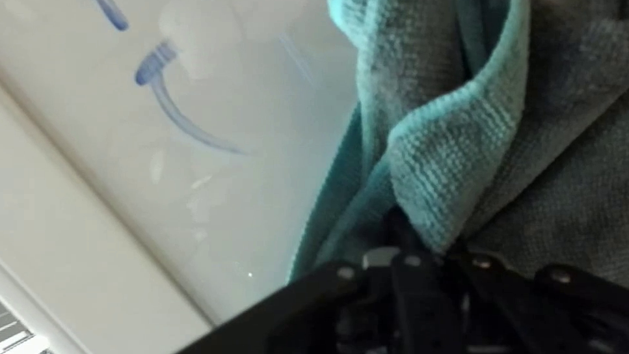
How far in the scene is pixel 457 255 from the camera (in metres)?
0.137

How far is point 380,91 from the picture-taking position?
0.446ft

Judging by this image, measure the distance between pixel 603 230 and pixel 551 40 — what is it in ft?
0.213

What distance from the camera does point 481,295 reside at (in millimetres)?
113

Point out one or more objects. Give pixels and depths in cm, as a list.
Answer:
- green towel [538, 116]: 14.4 cm

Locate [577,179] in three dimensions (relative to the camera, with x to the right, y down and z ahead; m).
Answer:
(0.086, 0.001, 0.152)

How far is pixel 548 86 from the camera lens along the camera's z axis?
0.141m

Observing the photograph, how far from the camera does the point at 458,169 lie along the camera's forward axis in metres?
0.124

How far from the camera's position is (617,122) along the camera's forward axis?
14.9cm

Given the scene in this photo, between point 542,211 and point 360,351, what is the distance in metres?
0.078

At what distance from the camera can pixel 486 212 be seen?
0.492 feet

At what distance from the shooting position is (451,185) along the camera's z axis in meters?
0.126

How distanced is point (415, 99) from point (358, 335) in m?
0.066

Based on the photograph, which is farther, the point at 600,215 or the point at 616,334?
the point at 600,215

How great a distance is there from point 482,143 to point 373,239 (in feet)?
0.157

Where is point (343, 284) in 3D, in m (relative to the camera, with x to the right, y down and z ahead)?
(0.007, 0.026, 0.114)

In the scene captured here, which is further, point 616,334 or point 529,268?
point 529,268
